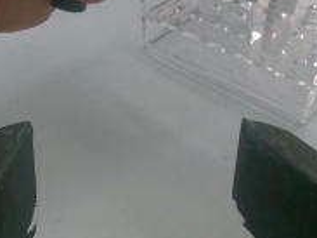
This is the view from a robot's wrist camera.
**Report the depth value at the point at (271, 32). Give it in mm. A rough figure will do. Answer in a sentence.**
Measured from the camera, the point at (271, 32) is 257 mm away.

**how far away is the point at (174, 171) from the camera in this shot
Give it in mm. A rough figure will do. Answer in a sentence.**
The distance between the lens and the point at (174, 171) is 241 mm.

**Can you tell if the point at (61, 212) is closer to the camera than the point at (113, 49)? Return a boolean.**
True

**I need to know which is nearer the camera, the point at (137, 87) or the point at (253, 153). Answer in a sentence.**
In this photo, of the point at (137, 87) and the point at (253, 153), the one closer to the camera is the point at (253, 153).

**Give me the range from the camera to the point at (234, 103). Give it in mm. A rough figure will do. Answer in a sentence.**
The image puts the point at (234, 103) at a depth of 288 mm.

